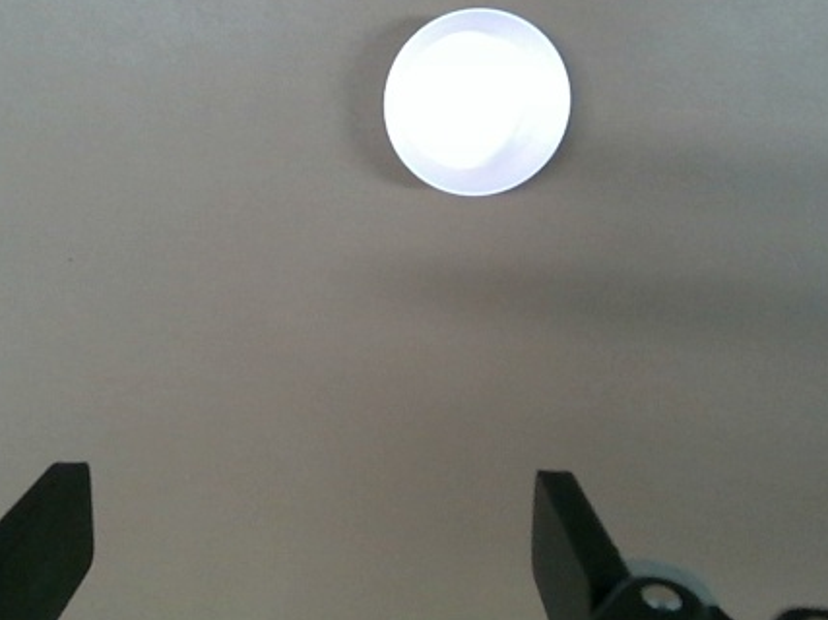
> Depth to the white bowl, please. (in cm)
~51.3 cm
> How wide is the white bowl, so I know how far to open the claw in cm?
~12.1 cm
